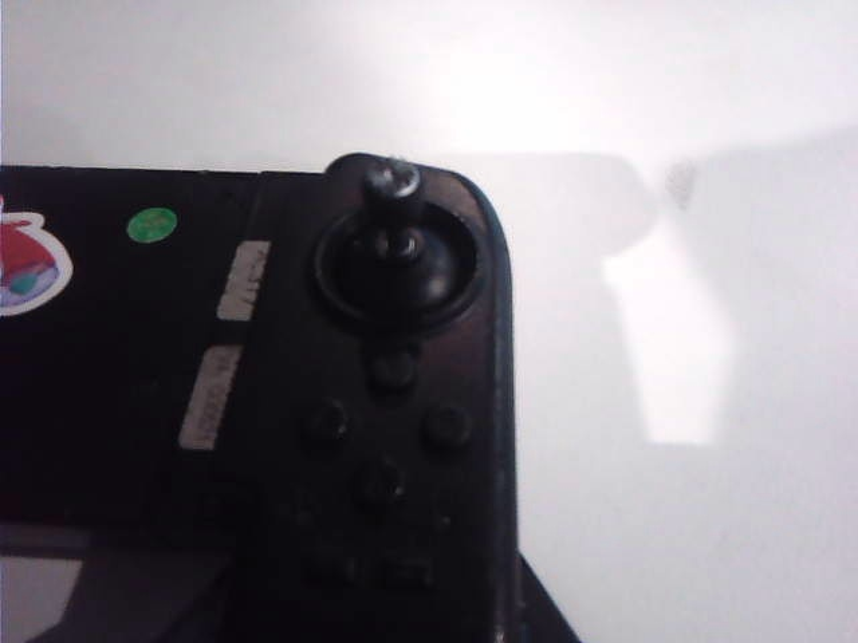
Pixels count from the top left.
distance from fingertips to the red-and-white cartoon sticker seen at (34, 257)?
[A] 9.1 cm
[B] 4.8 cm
A
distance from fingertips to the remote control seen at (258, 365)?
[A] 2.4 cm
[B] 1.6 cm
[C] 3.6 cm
C
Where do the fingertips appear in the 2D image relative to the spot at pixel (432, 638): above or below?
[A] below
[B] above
B
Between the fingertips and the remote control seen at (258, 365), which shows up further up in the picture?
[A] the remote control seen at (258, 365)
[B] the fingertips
A
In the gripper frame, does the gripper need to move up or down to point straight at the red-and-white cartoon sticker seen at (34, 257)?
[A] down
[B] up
B
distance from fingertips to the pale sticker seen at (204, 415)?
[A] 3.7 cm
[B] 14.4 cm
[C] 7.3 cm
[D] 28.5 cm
A
